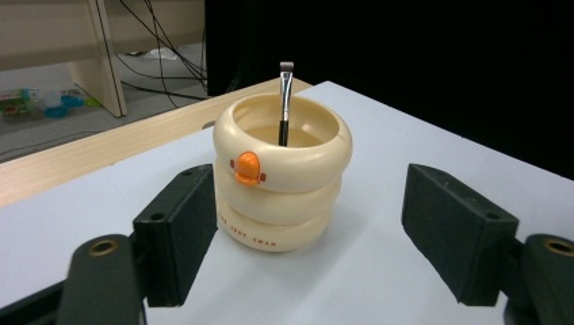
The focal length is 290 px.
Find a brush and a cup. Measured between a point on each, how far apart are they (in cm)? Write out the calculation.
Brush: at (284, 102), depth ≈ 23.8 cm
Cup: at (280, 183), depth ≈ 18.8 cm
Gap across the image ≈ 6.2 cm
Depth gap = 23.8 − 18.8 = 5.0 cm
Straight-line distance = √(gap across the image² + depth gap²) = √(6.2² + 5.0²) = 8.0 cm
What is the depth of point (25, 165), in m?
0.313
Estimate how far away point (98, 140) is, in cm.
36.5
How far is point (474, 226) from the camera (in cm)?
7.0
